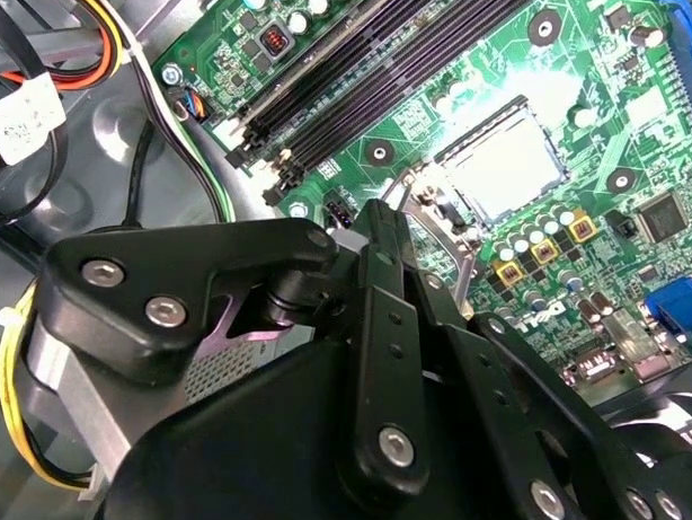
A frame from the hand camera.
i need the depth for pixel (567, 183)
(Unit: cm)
Approximately 19 centimetres.

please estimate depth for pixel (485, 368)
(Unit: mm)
The camera is 91 millimetres from pixel (485, 368).

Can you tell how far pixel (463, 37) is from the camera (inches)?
Roughly 6 inches from the viewpoint.

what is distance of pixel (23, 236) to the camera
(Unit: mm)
Roughly 210 millimetres.

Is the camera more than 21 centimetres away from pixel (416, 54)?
No

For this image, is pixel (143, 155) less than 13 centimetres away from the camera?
No

